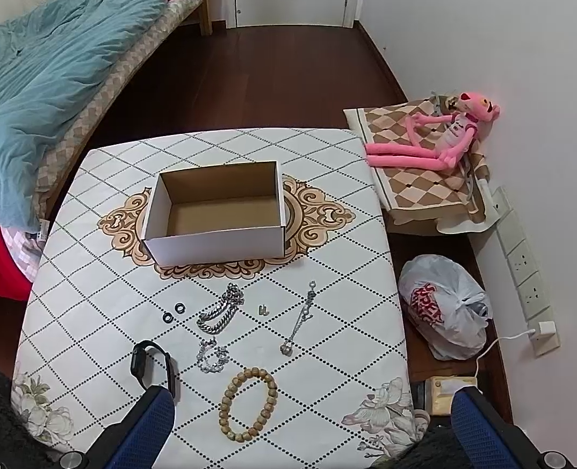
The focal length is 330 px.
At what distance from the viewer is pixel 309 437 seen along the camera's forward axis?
0.315 metres

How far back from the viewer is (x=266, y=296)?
41.9 cm

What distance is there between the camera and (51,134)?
0.600m

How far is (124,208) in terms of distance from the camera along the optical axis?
20.20 inches

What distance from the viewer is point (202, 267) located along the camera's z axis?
1.462ft

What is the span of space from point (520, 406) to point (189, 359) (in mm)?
774

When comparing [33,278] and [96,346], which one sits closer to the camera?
[96,346]

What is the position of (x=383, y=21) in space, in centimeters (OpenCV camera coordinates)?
(51.3, -129.0, 160.9)

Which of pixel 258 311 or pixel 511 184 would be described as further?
pixel 511 184

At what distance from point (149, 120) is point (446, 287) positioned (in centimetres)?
142.4

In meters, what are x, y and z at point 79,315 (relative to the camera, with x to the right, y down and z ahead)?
(-0.304, 0.102, 0.400)

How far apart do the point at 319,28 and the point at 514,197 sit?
83.59 inches

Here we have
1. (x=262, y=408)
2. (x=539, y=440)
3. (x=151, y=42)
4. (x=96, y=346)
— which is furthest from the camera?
(x=151, y=42)

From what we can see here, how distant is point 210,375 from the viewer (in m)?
0.358

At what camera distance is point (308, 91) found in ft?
5.071

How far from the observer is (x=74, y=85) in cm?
66.5

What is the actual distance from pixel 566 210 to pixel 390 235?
1.819ft
